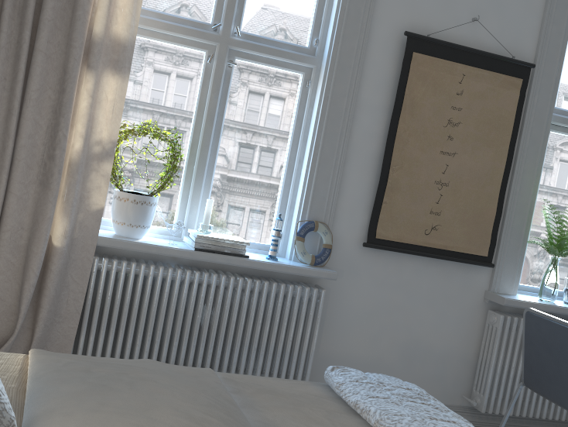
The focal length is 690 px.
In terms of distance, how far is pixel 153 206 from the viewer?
3230 mm

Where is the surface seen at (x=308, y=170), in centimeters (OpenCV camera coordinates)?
(12, -22, 352)

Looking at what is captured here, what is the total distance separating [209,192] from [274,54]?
775 mm

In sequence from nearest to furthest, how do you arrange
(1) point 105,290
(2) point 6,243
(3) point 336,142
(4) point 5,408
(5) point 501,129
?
1. (4) point 5,408
2. (2) point 6,243
3. (1) point 105,290
4. (3) point 336,142
5. (5) point 501,129

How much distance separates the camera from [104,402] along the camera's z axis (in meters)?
1.51

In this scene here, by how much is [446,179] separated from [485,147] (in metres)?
0.29

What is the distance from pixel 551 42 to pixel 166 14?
2.11 metres

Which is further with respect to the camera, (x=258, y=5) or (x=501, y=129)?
(x=501, y=129)

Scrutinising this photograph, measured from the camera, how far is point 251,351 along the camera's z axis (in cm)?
338

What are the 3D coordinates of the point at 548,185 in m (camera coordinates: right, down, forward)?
(1.55, -0.16, 4.08)

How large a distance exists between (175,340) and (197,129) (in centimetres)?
104

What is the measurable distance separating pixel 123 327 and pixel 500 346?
80.4 inches

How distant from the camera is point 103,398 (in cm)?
153

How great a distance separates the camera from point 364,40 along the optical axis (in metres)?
3.50

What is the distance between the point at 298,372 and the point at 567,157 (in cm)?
205

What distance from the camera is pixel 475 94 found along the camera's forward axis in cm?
370

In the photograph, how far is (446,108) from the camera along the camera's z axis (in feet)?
12.0

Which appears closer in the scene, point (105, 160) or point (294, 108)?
point (105, 160)

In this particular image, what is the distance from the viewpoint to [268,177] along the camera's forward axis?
3.58 m

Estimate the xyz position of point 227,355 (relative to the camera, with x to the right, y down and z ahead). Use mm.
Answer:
(-277, 686, 3341)

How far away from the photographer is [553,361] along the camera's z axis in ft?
9.76

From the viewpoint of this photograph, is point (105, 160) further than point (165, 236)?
No

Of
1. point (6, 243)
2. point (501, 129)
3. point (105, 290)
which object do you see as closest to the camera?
point (6, 243)
